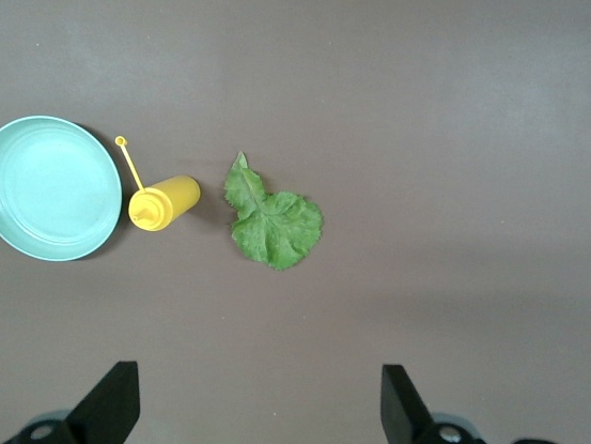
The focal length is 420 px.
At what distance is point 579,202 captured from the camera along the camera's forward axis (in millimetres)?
573

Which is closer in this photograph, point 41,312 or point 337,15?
point 337,15

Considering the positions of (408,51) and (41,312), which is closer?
(408,51)

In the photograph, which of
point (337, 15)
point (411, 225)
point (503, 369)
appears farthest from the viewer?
point (503, 369)

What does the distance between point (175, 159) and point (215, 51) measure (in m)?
0.152

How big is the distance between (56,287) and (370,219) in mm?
472

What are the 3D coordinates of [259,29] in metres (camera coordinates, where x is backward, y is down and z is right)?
(-0.532, -0.248, -0.047)

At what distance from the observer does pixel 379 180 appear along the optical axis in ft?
1.870

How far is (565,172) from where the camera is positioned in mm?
565

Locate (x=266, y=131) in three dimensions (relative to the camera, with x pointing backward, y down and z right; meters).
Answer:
(-0.559, -0.123, -0.039)

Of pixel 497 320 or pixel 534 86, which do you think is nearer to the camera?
pixel 534 86

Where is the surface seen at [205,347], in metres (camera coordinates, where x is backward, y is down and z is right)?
(-0.623, 0.189, -0.136)

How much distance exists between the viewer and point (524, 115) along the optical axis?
55.0cm

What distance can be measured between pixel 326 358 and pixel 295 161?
30.0cm

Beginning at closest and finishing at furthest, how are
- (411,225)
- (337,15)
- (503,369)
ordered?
(337,15), (411,225), (503,369)

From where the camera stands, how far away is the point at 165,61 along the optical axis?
542 millimetres

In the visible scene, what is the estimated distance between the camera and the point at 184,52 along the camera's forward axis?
21.23 inches

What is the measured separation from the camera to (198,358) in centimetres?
62.8

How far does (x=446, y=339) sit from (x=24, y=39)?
2.364ft

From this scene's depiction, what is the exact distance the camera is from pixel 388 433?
0.450ft

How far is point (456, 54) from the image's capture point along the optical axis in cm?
53.6

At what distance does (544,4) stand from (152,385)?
76.5 centimetres

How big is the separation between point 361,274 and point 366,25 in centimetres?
33.5
